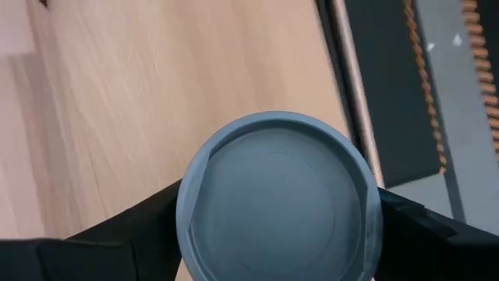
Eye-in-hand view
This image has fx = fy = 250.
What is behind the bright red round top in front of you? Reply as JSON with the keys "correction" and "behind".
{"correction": "the round top is blue-grey, not bright red", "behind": "a light wood-coloured surface"}
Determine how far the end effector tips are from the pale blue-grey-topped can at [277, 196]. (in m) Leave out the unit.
0.023
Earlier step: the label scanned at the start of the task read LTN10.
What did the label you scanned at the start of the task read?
The label read LTN10.
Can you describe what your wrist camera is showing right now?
A round object with a smooth blue-grey top and a raised rim fills the lower middle of the view, with dark gripper parts on either side of it. Behind it is a light wood-coloured surface. At the right there are black and grey panels with rows of small orange-brown marks.
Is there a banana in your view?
No, there isn't.
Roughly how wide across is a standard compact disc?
About 12 centimetres.
